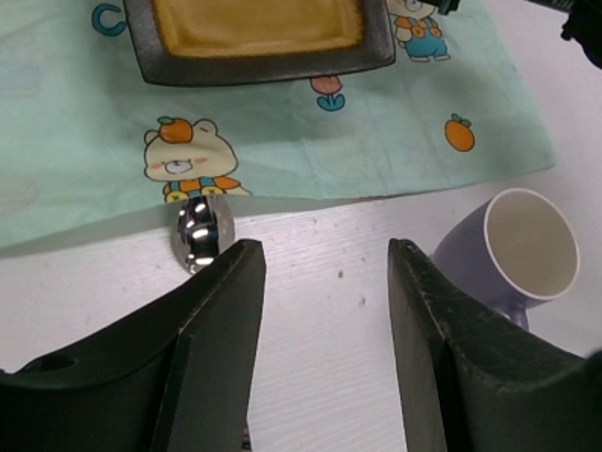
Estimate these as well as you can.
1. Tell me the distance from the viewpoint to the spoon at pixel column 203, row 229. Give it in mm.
413 millimetres, roughly.
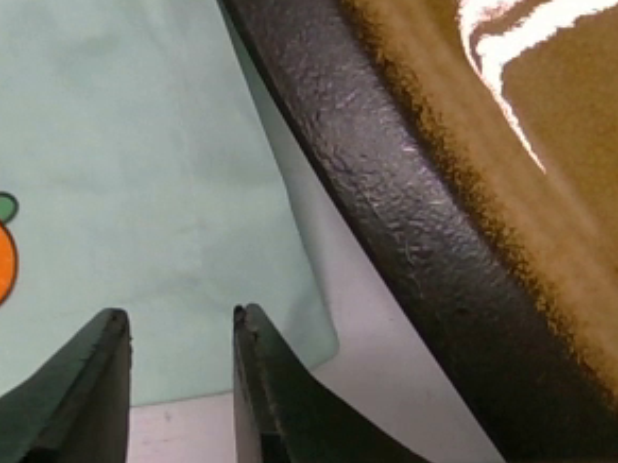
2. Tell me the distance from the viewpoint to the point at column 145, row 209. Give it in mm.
218 millimetres, roughly.
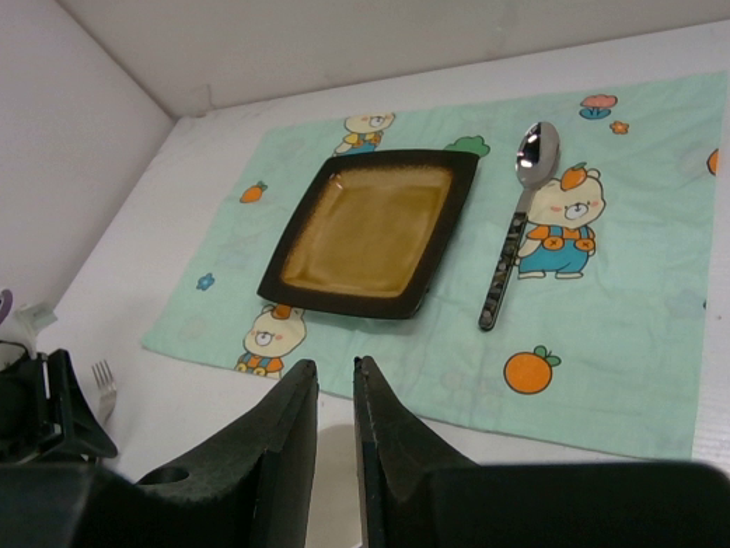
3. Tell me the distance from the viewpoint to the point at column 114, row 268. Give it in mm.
784 millimetres, roughly.
